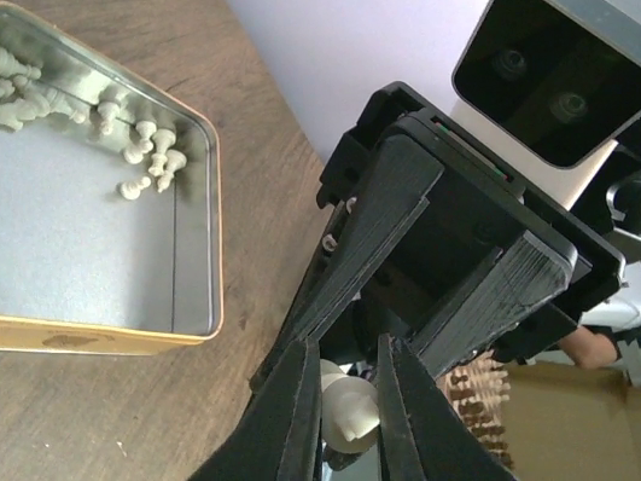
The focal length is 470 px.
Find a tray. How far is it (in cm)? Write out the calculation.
Position in the image: (69, 266)
Endpoints: (88, 48), (88, 351)
Apparent span = 351 − 48 = 303 px
True span ≈ 19.7 cm
Depth = focal length × true span / apparent span = 470 × 19.7 / 303 = 30.6 cm
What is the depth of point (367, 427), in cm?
9.9
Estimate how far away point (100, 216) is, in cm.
33.8
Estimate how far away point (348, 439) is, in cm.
9.8
